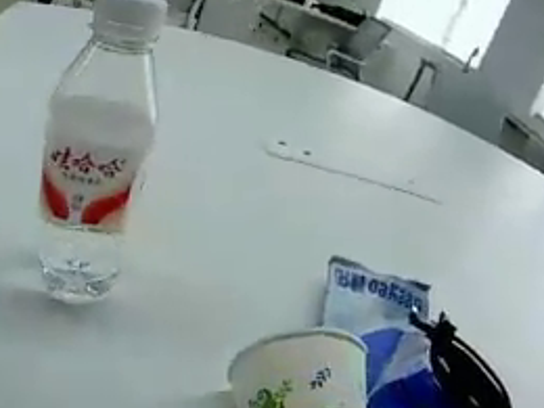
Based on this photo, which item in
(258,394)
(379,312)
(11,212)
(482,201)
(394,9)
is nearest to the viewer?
(258,394)

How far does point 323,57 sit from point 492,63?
1.35 m

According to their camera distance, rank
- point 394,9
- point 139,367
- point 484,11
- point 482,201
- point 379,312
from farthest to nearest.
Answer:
1. point 394,9
2. point 484,11
3. point 482,201
4. point 379,312
5. point 139,367

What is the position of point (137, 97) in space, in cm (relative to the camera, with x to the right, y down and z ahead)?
(-6.0, -5.0, 19.3)

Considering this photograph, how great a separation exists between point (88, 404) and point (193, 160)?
294 mm

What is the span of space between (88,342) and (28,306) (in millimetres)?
44

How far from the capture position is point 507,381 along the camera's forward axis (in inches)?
13.91

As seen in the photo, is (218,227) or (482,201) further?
(482,201)

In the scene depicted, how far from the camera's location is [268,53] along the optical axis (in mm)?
1036

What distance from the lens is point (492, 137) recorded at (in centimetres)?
181.3

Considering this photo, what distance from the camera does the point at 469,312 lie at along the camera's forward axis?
421 mm

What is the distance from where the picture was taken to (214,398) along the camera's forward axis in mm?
231

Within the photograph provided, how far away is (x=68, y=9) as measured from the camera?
0.85m

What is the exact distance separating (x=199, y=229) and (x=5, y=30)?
584 mm

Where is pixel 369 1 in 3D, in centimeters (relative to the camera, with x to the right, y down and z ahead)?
(117.0, -234.2, 466.6)

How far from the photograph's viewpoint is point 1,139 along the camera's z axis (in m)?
0.36

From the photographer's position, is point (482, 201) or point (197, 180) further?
point (482, 201)

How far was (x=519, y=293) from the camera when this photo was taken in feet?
1.70

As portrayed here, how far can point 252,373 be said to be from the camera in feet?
0.66

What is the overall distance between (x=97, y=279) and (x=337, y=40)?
365.0cm

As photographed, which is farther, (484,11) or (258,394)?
(484,11)

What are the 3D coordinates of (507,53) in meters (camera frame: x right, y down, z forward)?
(1.818, -1.195, 2.927)

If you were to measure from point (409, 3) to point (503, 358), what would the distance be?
14.798ft
